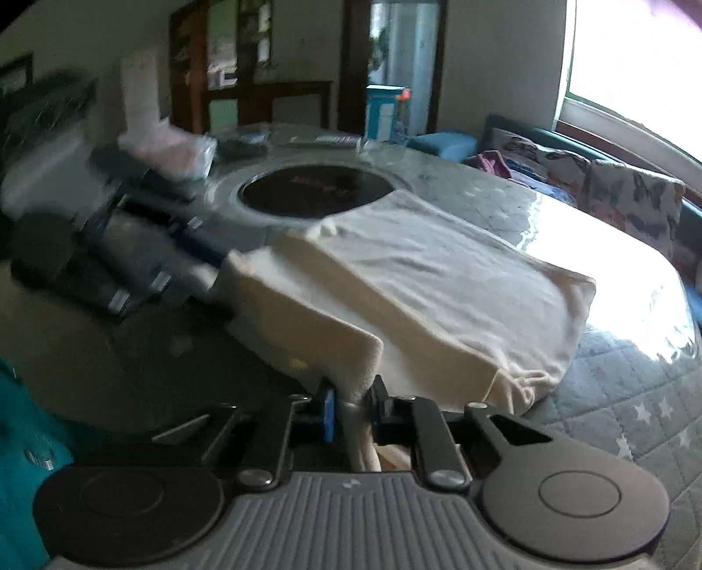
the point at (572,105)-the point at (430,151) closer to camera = The point at (430,151)
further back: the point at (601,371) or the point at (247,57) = The point at (247,57)
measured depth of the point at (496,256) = 32 centimetres
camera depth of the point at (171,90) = 351 centimetres
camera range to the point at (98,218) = 14 centimetres
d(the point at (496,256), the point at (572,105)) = 249 centimetres
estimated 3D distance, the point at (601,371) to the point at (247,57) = 388 centimetres
